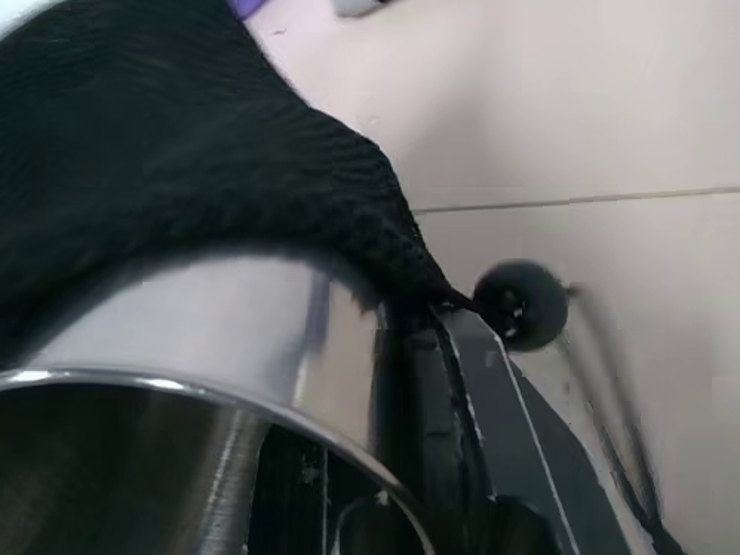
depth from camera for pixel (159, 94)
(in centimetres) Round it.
~10 cm

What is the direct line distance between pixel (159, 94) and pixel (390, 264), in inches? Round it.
~2 in

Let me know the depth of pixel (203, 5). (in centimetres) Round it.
~11 cm

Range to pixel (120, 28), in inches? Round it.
~4 in

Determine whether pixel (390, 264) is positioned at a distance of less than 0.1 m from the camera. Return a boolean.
True

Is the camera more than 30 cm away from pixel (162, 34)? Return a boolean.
False

